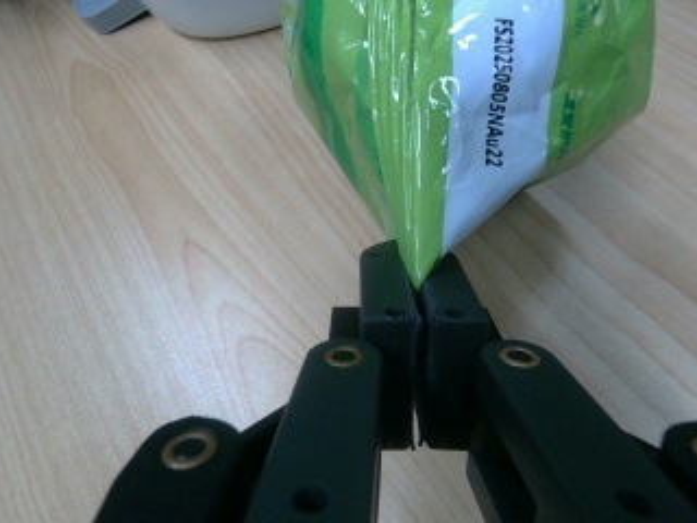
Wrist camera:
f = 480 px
<question>Which is closer: point (53, 92), the packet located at (462, 99)?</question>
<answer>packet located at (462, 99)</answer>
<question>Find which of point (377, 173) and point (685, 33) lies farther from the camera.</question>
<answer>point (685, 33)</answer>
<question>At what distance from the camera does point (532, 338) appear? Measure in inches. Just the number.</question>
<answer>5.4</answer>
<question>In the actual world, the packet located at (462, 99) is how far from point (532, 338)? Measure in inches. Just the number.</question>
<answer>3.2</answer>
